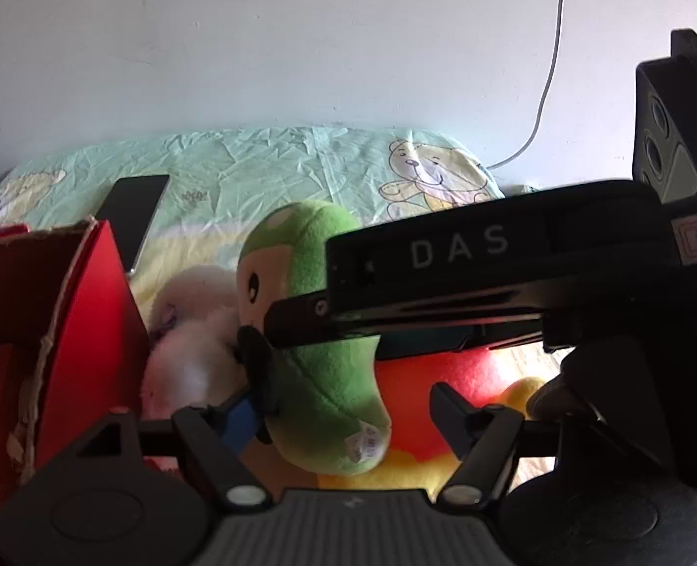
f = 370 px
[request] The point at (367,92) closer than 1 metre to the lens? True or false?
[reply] True.
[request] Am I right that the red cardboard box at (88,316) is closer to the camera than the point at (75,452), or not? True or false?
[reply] False.
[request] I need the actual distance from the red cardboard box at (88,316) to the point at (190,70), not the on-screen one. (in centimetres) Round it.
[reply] 45 centimetres.
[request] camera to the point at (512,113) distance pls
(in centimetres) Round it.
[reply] 57 centimetres.
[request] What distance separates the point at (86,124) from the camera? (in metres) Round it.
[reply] 0.42 metres.
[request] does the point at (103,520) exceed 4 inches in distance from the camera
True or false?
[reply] False.
